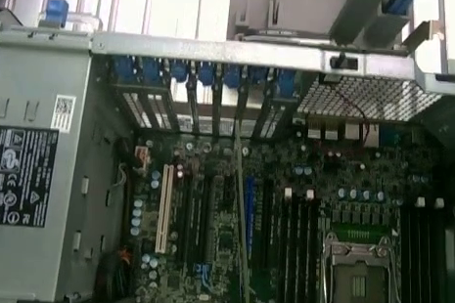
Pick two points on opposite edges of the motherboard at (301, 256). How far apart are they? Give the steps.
True size ≈ 28.4 cm
Edges: (133, 263), (418, 252)
Size in the image = √((418 − 133)² + (263 − 252)²) = 285 px
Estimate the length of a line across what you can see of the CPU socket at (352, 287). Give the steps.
True size ≈ 7.6 cm
Edges: (322, 286), (396, 289)
Size in the image = √((396 − 322)² + (289 − 286)²) = 74 px
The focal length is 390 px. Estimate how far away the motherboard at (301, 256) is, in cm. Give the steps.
Depth = focal length × true size ÷ size in the image = 390 × 28.4 ÷ 285 = 38.9 cm
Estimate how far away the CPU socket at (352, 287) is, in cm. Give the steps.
Depth = focal length × true size ÷ size in the image = 390 × 7.6 ÷ 74 = 40.1 cm
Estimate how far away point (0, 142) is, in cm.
24.6
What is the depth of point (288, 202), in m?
0.39
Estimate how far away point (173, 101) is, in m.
0.32
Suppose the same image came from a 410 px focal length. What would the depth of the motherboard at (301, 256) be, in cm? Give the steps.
Depth = focal length × true size ÷ size in the image = 410 × 28.4 ÷ 285 = 40.9 cm
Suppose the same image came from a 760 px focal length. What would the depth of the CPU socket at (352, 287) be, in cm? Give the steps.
Depth = focal length × true size ÷ size in the image = 760 × 7.6 ÷ 74 = 78.1 cm
